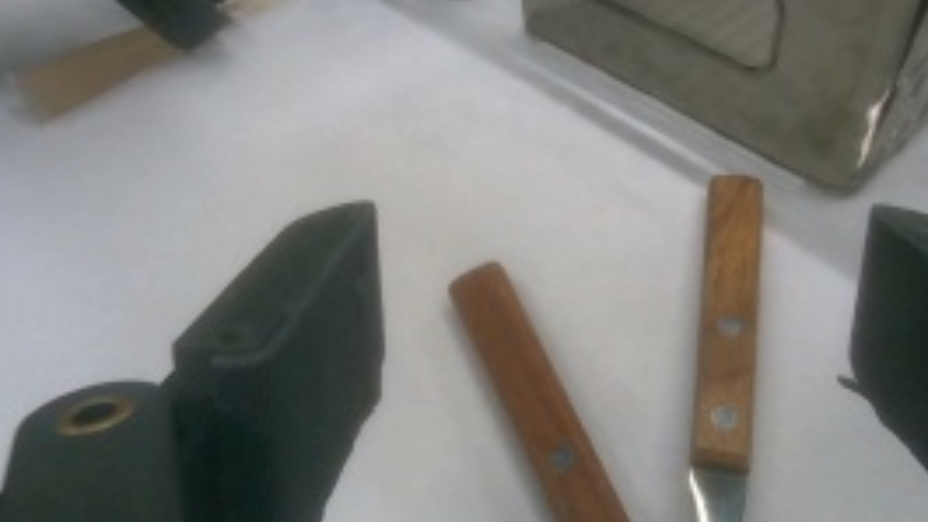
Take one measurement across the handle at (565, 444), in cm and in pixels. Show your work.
Actual size ≈ 1.3 cm
Opposite edges: (531, 461), (584, 435)
Size in the image = √((584 − 531)² + (461 − 435)²) = 59 px
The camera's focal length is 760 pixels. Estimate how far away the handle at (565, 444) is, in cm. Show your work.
Distance from the camera = focal length × actual size / size in the image = 760 × 1.3 / 59 = 16.7 cm
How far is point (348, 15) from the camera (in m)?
0.329
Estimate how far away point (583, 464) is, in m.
0.167
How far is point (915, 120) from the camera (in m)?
0.250
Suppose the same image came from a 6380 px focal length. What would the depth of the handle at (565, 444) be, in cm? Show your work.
Distance from the camera = focal length × actual size / size in the image = 6380 × 1.3 / 59 = 140.6 cm
